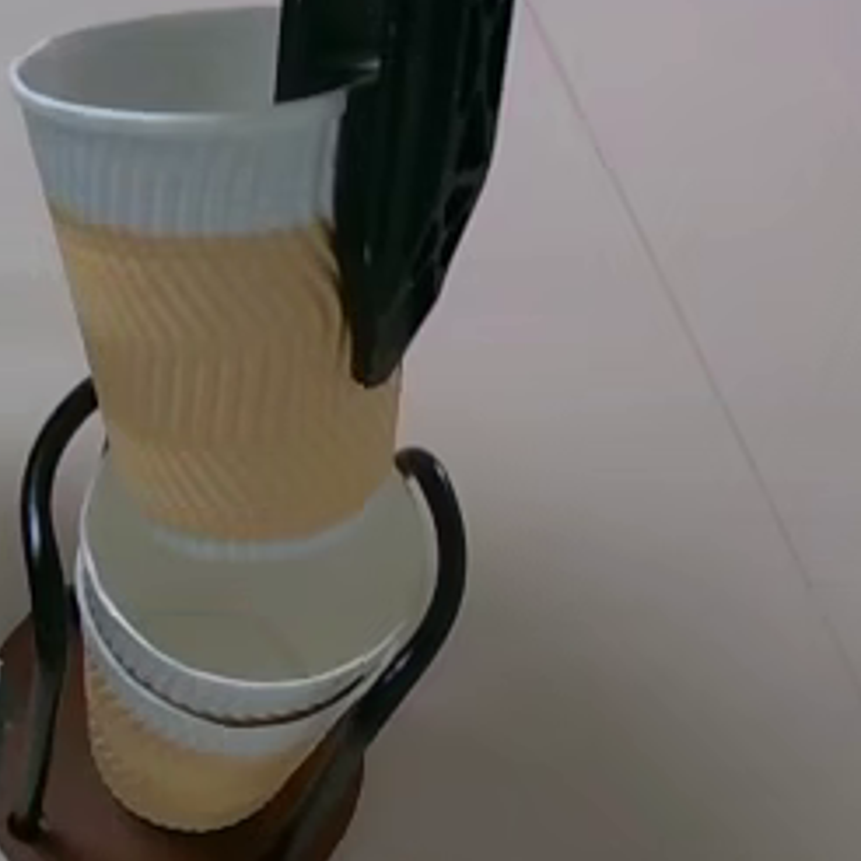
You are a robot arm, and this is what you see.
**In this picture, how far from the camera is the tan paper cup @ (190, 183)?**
Maybe 21.2 centimeters.

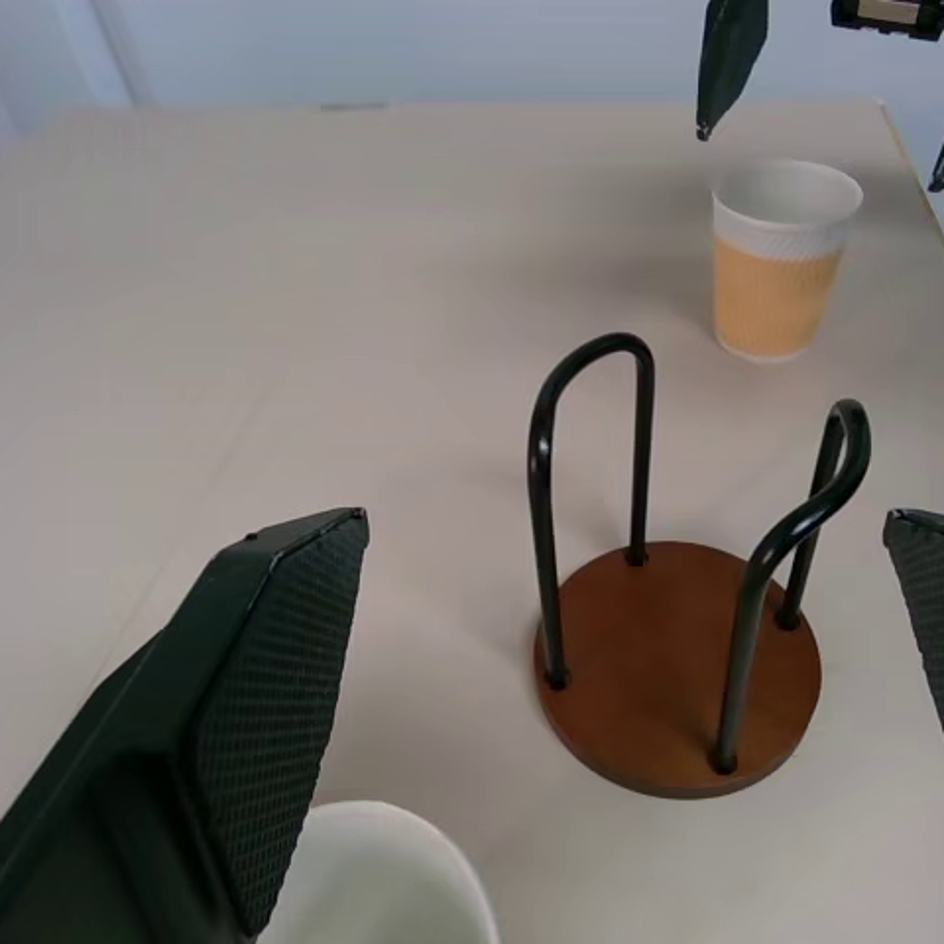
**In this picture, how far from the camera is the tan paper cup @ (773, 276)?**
Maybe 36.2 centimeters.

